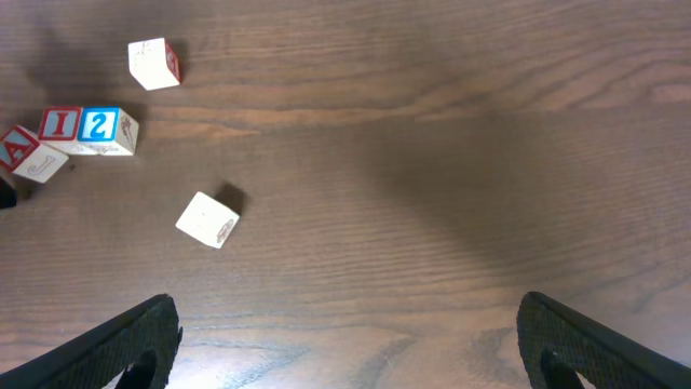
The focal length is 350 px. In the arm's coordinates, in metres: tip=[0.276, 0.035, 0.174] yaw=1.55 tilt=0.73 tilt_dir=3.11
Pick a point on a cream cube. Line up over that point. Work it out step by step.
Cream cube: at (109, 129)
Spot straight below the gripper: (339, 308)
Error right in the picture ≈ -0.184 m
Error up in the picture ≈ 0.133 m
Picture right, in the arm's axes = (cos(yaw), sin(yaw)) = (cos(1.55), sin(1.55)) = (0.021, 1.000)
Picture up, in the arm's axes = (-sin(yaw), cos(yaw)) = (-1.000, 0.021)
Move = error right · picture right + error up · picture up = -0.184 · (0.021, 1.000) + 0.133 · (-1.000, 0.021) = (-0.137, -0.181) m
Target = tip + move = (0.276, 0.035) + (-0.137, -0.181) = (0.139, -0.146) m
Distance to move = √((-0.137)² + (-0.181)²) = 0.227 m
Lined up before the move (within 0.02 m)? 0.227 ≥ 0.02, so no
